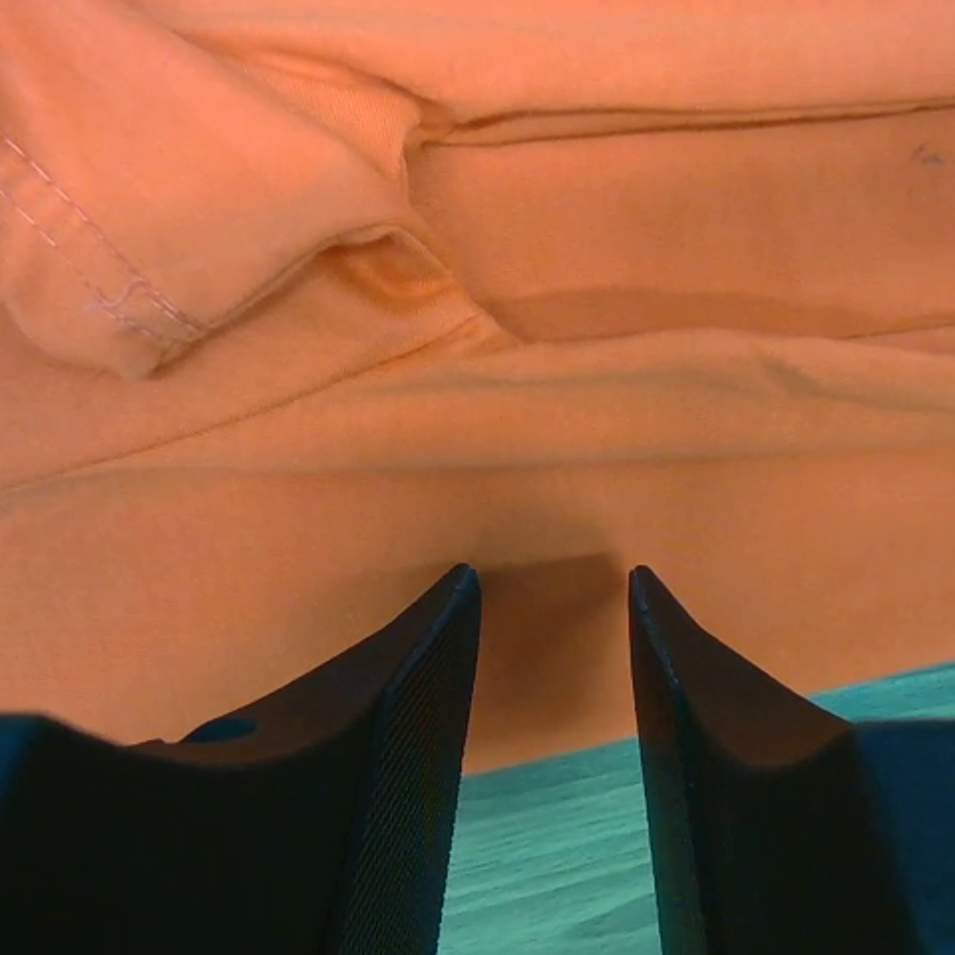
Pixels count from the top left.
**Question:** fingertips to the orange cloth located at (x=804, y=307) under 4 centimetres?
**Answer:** no

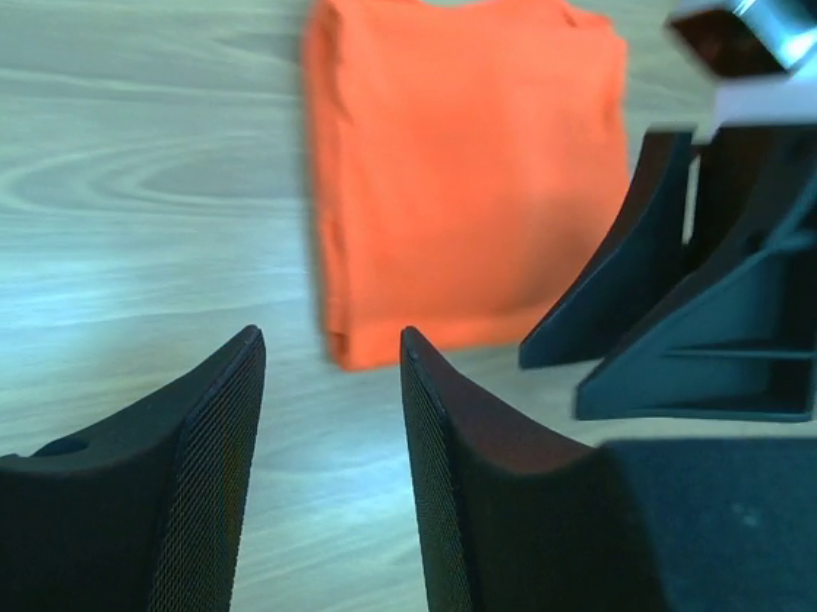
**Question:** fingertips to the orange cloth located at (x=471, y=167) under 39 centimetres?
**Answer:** yes

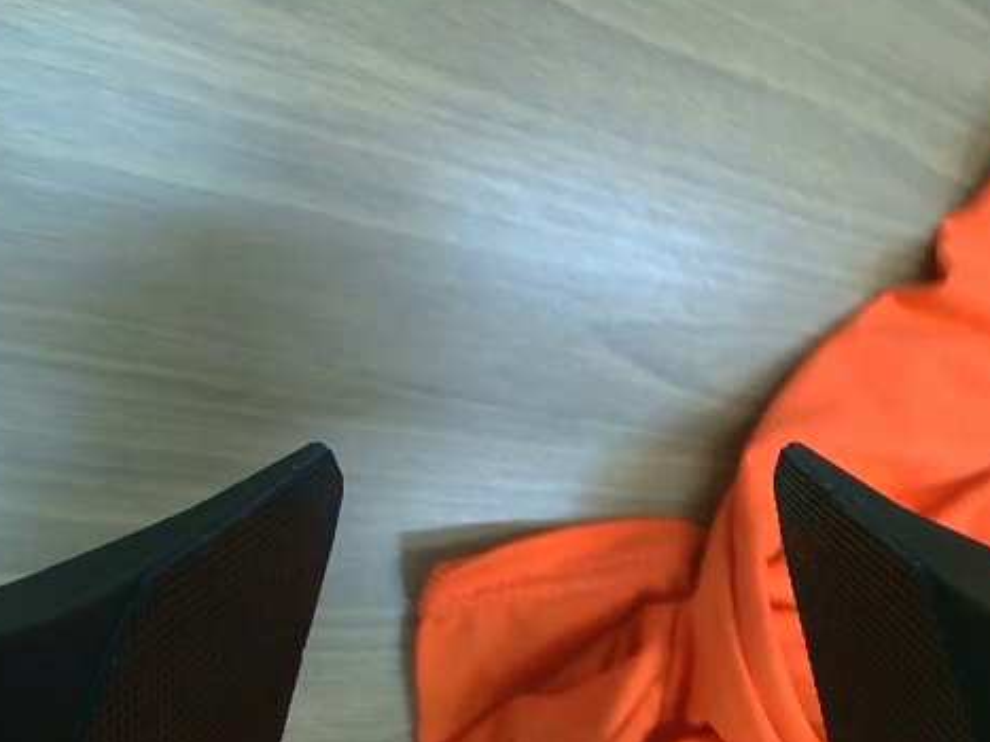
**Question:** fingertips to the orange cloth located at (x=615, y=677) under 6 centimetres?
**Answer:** no

